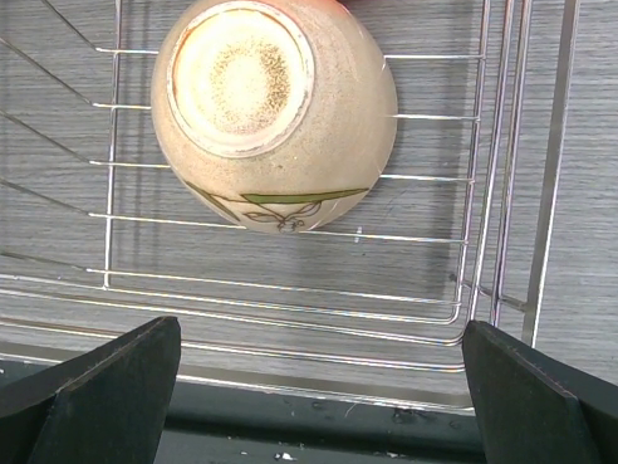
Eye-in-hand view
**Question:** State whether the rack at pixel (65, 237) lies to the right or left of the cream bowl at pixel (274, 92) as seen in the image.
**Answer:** Left

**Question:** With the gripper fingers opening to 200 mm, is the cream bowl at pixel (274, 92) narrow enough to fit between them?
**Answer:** Yes

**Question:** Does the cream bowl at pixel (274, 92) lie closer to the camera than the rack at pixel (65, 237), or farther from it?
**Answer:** Closer

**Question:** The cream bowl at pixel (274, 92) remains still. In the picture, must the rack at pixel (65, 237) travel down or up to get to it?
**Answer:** Up

